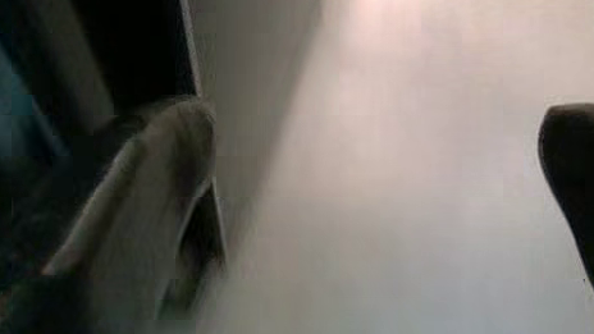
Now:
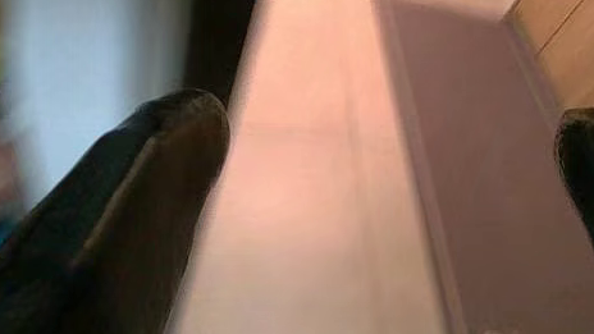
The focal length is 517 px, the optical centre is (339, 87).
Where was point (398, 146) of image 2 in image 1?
out of view
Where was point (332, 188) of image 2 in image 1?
hidden
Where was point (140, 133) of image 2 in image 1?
on the gripper
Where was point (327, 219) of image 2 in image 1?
hidden
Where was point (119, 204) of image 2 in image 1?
on the gripper
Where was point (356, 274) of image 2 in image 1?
out of view
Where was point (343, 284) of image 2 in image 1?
out of view
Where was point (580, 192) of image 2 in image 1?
on the gripper
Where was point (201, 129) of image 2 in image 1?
on the gripper
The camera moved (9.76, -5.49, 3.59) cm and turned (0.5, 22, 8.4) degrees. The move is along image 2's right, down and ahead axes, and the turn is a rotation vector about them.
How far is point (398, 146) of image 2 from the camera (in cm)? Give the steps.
Match in image 1: out of view, so can't triangulate
Depth by eye ~ 104.9 cm
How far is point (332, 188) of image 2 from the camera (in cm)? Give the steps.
Match in image 1: hidden, so can't triangulate
Depth by eye ~ 93.5 cm
